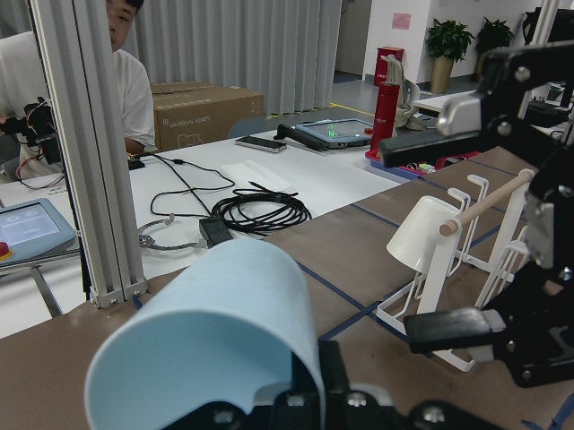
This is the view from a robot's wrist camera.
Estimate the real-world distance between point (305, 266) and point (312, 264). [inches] 0.5 inches.
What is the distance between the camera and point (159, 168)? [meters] 1.181 meters.
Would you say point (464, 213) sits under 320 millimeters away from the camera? No.
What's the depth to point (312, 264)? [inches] 26.3 inches.
